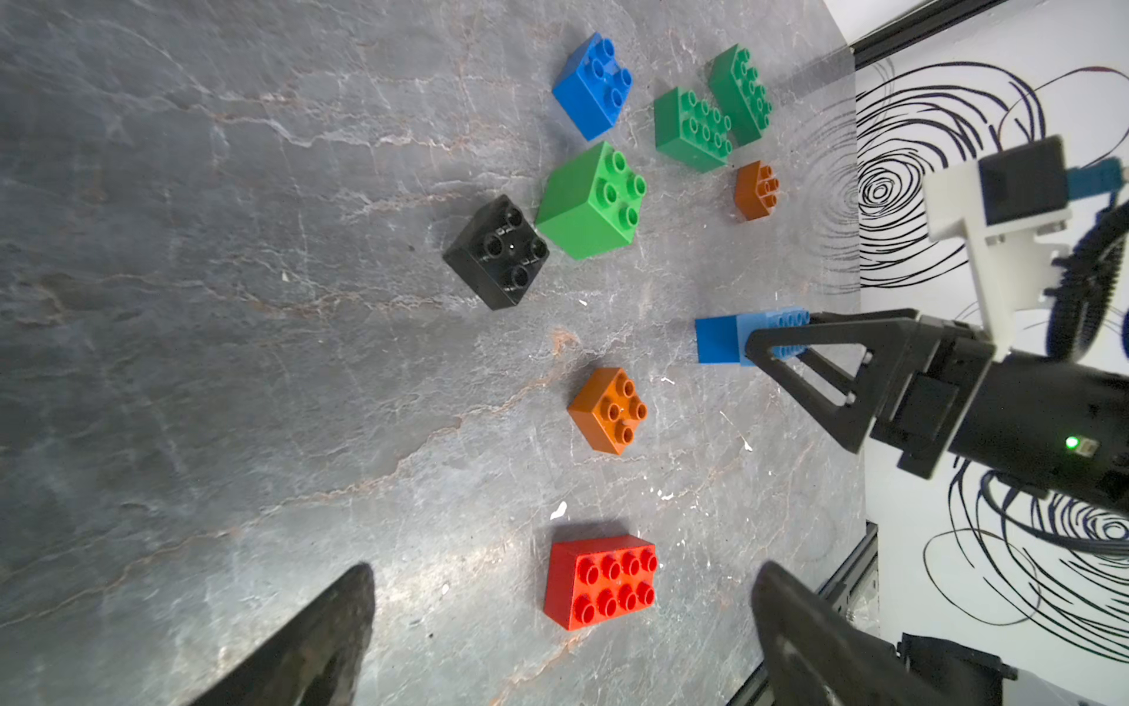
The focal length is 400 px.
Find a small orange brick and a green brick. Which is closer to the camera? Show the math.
Small orange brick: at (605, 410), depth ≈ 19.6 cm
Green brick: at (593, 192), depth ≈ 17.1 cm
Compare the depths: 17.1 < 19.6
Closer to the camera: green brick
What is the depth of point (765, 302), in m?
0.38
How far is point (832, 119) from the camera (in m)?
0.54
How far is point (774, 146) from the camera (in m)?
0.41
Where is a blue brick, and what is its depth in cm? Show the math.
Location: (593, 84)
Edges: (564, 108), (620, 68)
Size in pixels = √((620 - 564)² + (108 - 68)²) = 69 px
Physical size ≈ 3.6 cm
Depth = focal length × physical size / size in pixels = 400 × 3.6 / 69 = 20.9 cm
